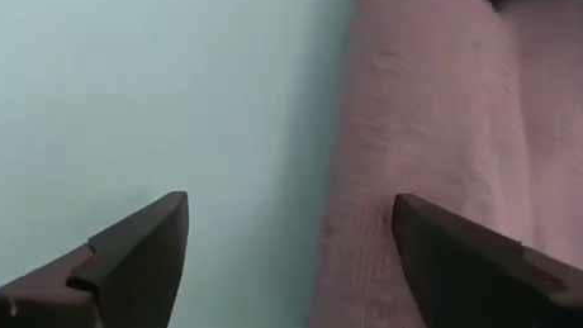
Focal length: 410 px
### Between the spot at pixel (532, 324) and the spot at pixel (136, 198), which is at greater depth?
spot at pixel (136, 198)

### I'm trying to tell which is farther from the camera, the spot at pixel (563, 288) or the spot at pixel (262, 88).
spot at pixel (262, 88)

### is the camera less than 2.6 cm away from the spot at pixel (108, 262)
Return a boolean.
False

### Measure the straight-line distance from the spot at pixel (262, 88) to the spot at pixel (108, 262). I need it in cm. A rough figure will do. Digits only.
11

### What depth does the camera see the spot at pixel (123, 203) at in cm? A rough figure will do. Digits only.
13

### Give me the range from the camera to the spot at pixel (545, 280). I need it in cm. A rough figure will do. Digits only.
7

